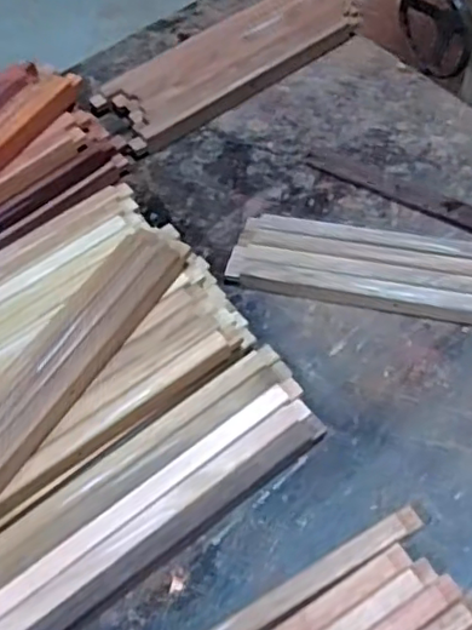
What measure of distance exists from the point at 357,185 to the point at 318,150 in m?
0.08

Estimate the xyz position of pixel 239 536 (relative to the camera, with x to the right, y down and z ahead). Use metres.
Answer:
(0.003, 0.192, 0.615)

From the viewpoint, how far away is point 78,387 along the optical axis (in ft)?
2.04

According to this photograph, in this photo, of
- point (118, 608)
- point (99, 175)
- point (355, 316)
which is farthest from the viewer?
point (99, 175)

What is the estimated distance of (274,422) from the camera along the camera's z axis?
0.65m

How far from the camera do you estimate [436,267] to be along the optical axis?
71.7 centimetres

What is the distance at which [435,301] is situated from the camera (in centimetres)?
69.3

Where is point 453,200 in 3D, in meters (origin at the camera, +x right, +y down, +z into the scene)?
(0.244, -0.129, 0.779)

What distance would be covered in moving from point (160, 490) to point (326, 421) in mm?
169

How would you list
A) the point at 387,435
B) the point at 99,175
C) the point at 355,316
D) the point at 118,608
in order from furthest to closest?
the point at 99,175 > the point at 355,316 > the point at 387,435 > the point at 118,608

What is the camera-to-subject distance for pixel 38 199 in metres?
0.78

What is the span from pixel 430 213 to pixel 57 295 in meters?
0.41

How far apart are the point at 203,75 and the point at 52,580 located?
0.62 metres

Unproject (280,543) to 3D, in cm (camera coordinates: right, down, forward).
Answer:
(3.8, 19.7, 61.1)

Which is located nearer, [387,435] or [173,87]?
[387,435]

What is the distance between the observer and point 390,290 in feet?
2.32

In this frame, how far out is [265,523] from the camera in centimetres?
62.0

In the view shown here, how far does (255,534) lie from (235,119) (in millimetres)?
522

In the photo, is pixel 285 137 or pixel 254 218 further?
pixel 285 137

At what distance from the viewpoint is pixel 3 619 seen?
0.57 metres

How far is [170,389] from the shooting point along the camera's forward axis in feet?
2.14

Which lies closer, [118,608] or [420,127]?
[118,608]

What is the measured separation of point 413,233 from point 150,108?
360 mm
